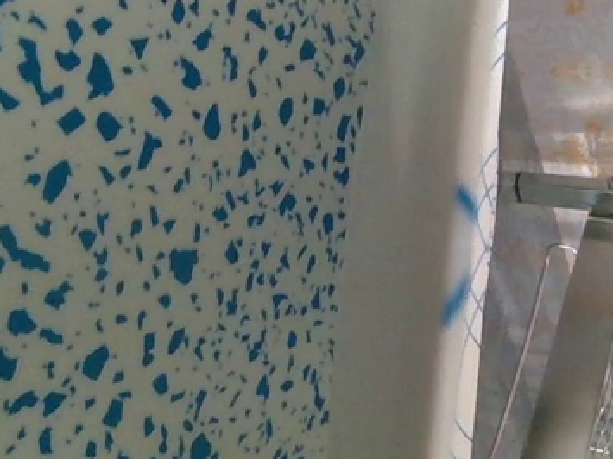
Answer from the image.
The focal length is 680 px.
<question>Identify whichever of the point at (x=351, y=6) and the rack leg at (x=593, y=347) lies farther from the camera.</question>
<answer>The rack leg at (x=593, y=347) sits farther back.</answer>
<question>Work out whether the point at (x=508, y=52) or the point at (x=456, y=156) is the more distant one.</question>
<answer>The point at (x=508, y=52) is more distant.</answer>
<question>How far off is the point at (x=90, y=252) from whoever took this picture?</question>
<answer>Approximately 0.116m.</answer>
<question>The point at (x=518, y=187) further away than the point at (x=31, y=299)? (yes/no)</question>
<answer>Yes.</answer>
<question>How far away from the viewer does the point at (x=434, y=164) sit?</question>
<answer>0.063m from the camera.</answer>
<question>Length of the straight line joining the point at (x=31, y=299) and the rack leg at (x=593, y=347)?</question>
<answer>It's about 0.299m.</answer>
